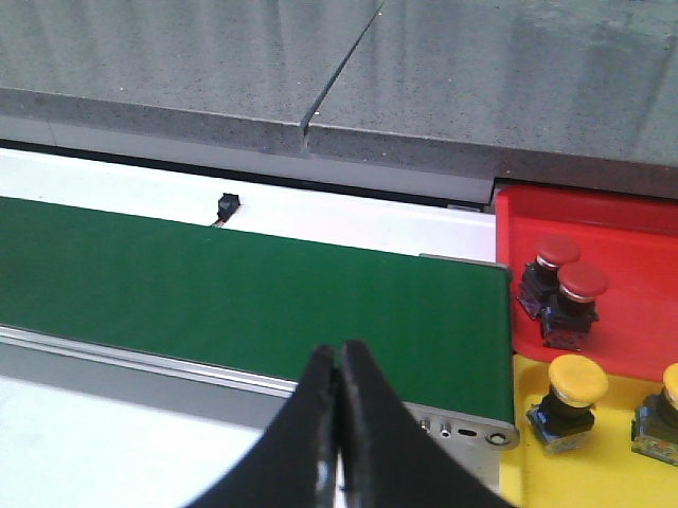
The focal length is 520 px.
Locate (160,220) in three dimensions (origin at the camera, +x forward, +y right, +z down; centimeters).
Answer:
(50.0, -16.7, -2.0)

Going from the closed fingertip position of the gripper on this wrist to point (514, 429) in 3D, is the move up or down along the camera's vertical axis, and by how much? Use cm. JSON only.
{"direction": "down", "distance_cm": 8.7}

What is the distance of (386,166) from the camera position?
0.611 meters

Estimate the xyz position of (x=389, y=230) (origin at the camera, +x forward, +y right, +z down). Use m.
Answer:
(0.597, 0.062, -0.013)

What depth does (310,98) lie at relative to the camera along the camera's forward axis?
2.097ft

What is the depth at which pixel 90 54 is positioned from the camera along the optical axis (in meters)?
0.754

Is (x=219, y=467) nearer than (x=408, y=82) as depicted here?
Yes

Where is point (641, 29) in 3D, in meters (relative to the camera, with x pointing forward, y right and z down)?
(0.853, 0.496, -0.345)

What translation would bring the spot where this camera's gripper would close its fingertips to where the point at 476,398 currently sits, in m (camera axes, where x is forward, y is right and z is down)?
(0.233, 0.091, 0.072)

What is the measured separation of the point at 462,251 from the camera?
0.568m

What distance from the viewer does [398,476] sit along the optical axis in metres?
0.066

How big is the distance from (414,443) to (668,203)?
60.3 cm

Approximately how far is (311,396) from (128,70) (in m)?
0.727

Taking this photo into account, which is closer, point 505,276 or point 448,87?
point 505,276

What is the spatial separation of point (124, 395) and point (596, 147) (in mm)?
517

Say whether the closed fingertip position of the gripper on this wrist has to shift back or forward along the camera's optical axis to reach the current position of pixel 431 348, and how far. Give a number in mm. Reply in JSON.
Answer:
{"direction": "forward", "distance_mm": 265}

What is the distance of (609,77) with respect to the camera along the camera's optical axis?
695 mm

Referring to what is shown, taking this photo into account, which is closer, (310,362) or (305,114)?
(310,362)

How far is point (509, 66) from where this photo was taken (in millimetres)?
726

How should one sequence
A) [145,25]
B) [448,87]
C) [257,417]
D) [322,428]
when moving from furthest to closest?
[145,25] → [448,87] → [257,417] → [322,428]

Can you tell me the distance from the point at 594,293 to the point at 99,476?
399mm

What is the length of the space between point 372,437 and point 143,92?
0.668m

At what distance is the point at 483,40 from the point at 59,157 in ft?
2.108

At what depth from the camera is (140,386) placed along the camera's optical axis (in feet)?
1.447

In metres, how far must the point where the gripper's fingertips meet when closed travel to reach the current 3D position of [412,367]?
0.263

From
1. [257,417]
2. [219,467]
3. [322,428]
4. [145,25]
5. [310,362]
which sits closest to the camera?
[322,428]

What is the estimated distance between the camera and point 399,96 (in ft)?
2.124
